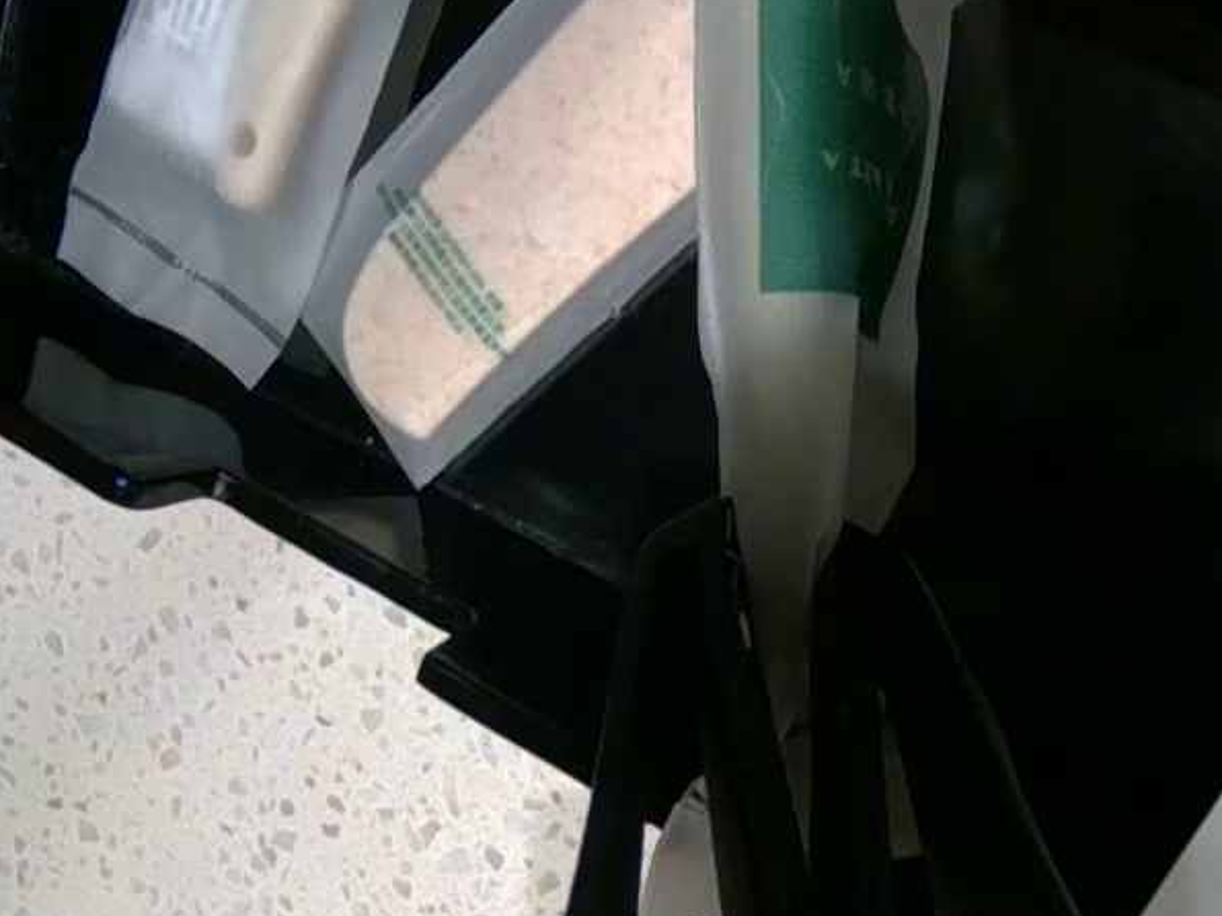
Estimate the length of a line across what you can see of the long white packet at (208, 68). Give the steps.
Real span ≈ 3.6 cm
Opposite edges: (119, 36), (366, 126)
Span in the image = √((366 − 119)² + (126 − 36)²) = 263 px
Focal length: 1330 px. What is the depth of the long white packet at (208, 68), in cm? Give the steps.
Distance = focal length × real span ÷ span in the image = 1330 × 3.6 ÷ 263 = 18.2 cm
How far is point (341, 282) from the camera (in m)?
0.188
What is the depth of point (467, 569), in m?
0.179
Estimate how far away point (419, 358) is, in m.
0.186
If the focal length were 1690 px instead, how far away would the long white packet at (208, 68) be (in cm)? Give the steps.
Distance = focal length × real span ÷ span in the image = 1690 × 3.6 ÷ 263 = 23.1 cm
